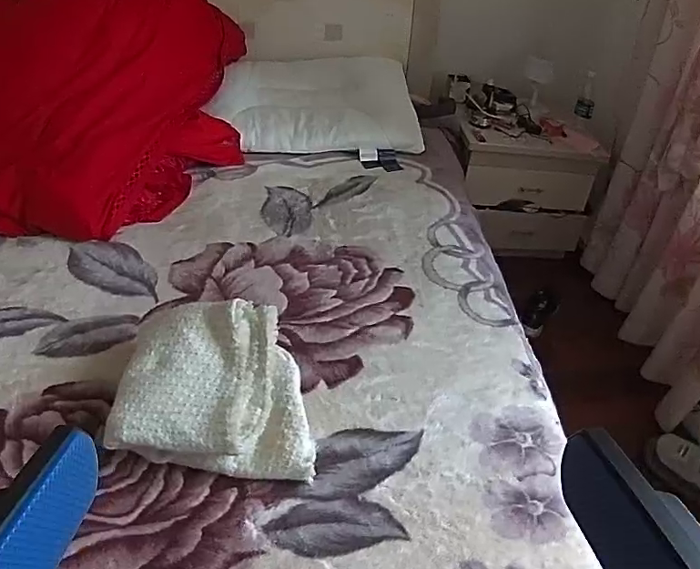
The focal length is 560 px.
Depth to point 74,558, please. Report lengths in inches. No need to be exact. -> 23
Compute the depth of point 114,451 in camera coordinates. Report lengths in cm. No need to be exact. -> 72
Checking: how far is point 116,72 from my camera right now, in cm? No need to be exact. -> 113
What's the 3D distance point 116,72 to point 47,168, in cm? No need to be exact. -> 28
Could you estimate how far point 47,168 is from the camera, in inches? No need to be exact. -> 40
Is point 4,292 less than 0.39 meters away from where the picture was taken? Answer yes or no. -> No.
